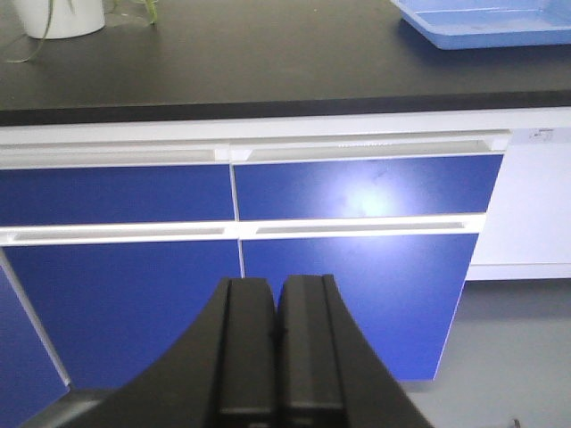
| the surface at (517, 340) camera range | 1096mm |
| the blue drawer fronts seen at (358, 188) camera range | 636mm |
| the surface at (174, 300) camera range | 766mm |
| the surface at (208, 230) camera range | 679mm |
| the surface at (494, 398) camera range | 984mm |
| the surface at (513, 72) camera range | 580mm |
